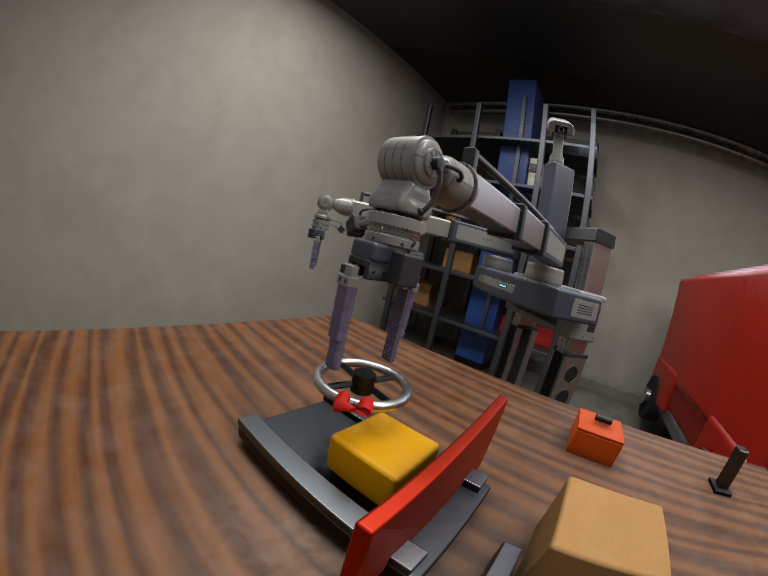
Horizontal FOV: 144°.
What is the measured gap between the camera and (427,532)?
233 mm

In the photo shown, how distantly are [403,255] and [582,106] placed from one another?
400.6cm

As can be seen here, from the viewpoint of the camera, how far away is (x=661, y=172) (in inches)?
94.31

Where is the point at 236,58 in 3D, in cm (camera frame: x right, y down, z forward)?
(-118.6, -184.5, 177.7)

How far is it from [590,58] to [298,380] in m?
3.71

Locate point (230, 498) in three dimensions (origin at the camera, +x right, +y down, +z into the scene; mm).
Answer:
(-161, 220, 240)

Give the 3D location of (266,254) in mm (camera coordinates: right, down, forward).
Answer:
(-1059, -302, 2617)

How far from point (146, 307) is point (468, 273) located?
3.12m

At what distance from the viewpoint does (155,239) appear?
179.1 centimetres

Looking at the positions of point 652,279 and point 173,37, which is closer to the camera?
point 173,37

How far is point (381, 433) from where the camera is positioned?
1.024 feet

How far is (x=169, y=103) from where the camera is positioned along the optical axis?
1538 millimetres

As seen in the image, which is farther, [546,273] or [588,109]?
[588,109]

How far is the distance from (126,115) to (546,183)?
8.278ft

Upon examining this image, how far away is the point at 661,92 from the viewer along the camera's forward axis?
185.5 centimetres

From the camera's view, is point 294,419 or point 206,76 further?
point 206,76

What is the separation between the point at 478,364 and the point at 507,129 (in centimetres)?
256.9

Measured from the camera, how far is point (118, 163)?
1405mm

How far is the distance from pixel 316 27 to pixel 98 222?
2566 mm

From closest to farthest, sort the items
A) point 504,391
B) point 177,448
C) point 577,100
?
point 177,448, point 504,391, point 577,100

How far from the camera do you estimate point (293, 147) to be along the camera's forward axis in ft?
8.21

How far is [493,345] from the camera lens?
3248 mm

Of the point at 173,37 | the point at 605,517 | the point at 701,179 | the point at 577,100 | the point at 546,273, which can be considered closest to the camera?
the point at 605,517
